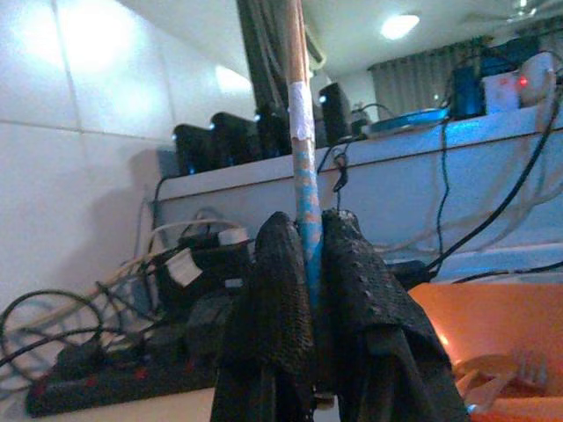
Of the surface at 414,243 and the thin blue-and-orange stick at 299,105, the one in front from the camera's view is the thin blue-and-orange stick at 299,105.
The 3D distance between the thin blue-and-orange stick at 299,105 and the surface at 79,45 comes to 639 mm.
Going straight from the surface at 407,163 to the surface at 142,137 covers 496 mm.
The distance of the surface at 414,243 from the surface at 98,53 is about 628 mm.
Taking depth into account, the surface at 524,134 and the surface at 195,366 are 511 mm apart.
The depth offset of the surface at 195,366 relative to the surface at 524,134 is -118 mm.
